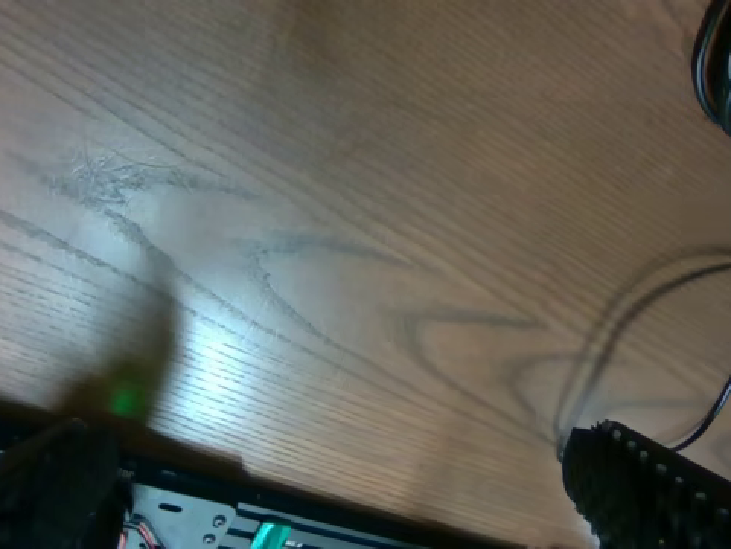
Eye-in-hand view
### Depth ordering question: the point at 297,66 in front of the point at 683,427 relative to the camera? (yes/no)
yes

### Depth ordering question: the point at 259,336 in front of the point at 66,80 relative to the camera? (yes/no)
no

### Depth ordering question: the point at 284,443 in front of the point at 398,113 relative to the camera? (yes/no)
no

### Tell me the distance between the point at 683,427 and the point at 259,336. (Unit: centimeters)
It comes to 37.2 cm.

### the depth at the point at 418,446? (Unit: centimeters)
That's 38.3 cm.

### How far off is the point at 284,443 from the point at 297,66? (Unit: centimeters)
Around 25.4 cm, point to point.

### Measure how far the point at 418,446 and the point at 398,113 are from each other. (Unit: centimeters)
Estimated: 24.7 cm.

